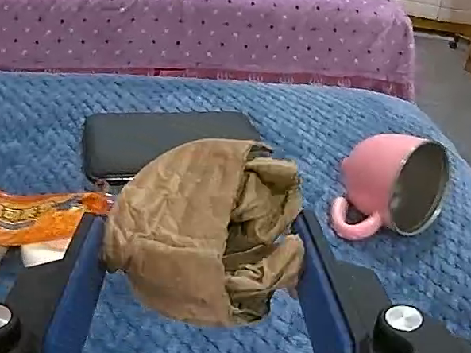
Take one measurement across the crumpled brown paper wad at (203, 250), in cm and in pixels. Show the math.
True size ≈ 4.5 cm
Edge pixels: (203, 138), (203, 326)
Apparent size = 326 − 138 = 188 px
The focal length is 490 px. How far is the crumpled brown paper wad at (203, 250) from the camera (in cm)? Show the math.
Depth = focal length × true size ÷ apparent size = 490 × 4.5 ÷ 188 = 11.7 cm
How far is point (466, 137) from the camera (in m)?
1.603
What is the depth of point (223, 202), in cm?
11.0
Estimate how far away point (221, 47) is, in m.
1.071
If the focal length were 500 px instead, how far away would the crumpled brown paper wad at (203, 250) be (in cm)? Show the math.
Depth = focal length × true size ÷ apparent size = 500 × 4.5 ÷ 188 = 12.0 cm
